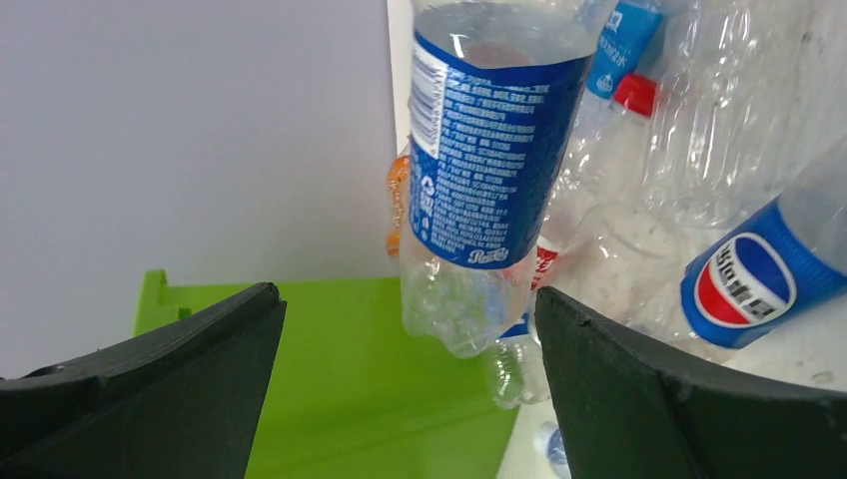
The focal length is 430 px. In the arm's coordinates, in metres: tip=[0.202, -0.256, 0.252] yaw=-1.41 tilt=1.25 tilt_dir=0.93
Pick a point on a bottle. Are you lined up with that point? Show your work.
Bottle: pixel (771, 271)
Spot straight below the gripper: (505, 283)
Gap right in the picture: about 0.020 m
Gap up in the picture: about -0.004 m
Picture right, in the arm's axes = (cos(yaw), sin(yaw)) = (cos(-1.41), sin(-1.41)) = (0.160, -0.987)
Picture up, in the arm's axes = (-sin(yaw), cos(yaw)) = (0.987, 0.160)
Move = gap right * picture right + gap up * picture up = 0.020 * (0.160, -0.987) + (-0.004) * (0.987, 0.160) = (-0.001, -0.020) m
New position = tip + move = (0.202, -0.256) + (-0.001, -0.020) = (0.201, -0.276) m
Length of the move = sqrt((-0.001)^2 + (-0.020)^2) = 0.02002 m
Lined up (within 0.02 m)? 0.02002 >= 0.02, so no
